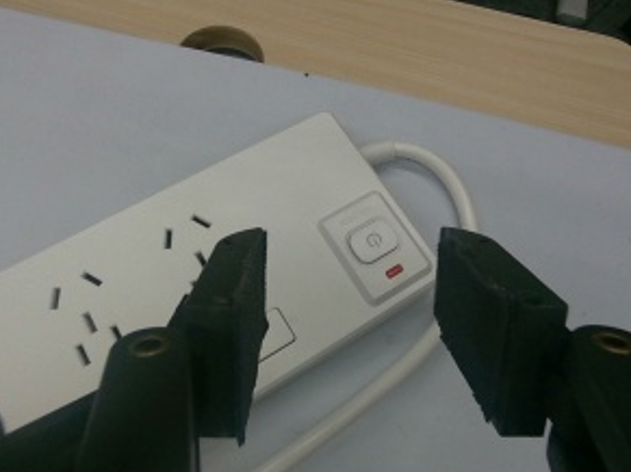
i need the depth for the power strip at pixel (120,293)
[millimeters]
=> about 167 mm
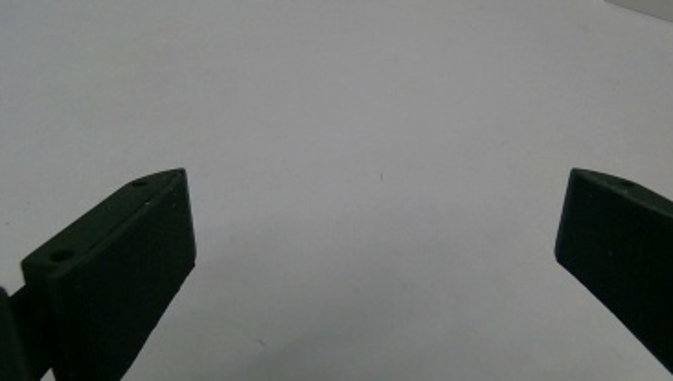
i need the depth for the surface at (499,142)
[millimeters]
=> about 199 mm
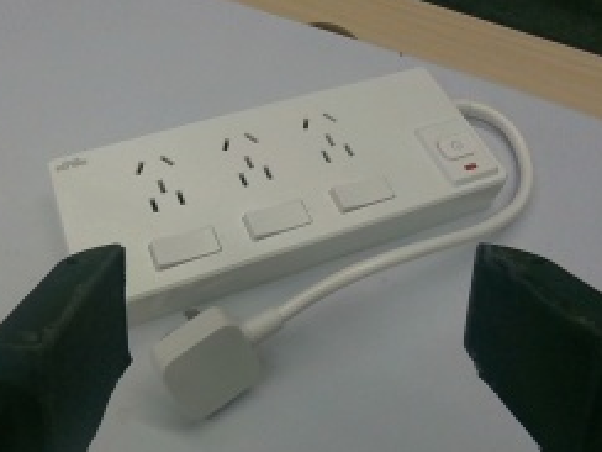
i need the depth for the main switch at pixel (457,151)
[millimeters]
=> about 279 mm
